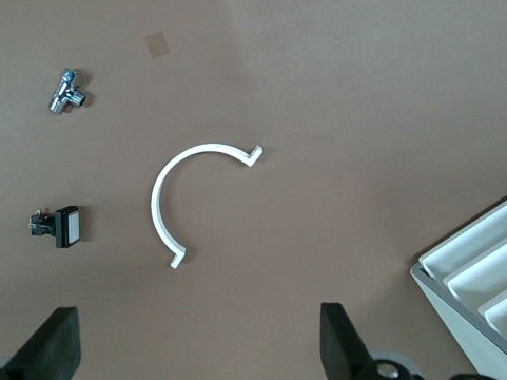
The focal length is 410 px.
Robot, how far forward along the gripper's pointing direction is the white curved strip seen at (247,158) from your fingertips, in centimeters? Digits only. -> 36.9
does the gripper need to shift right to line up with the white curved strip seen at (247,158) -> yes
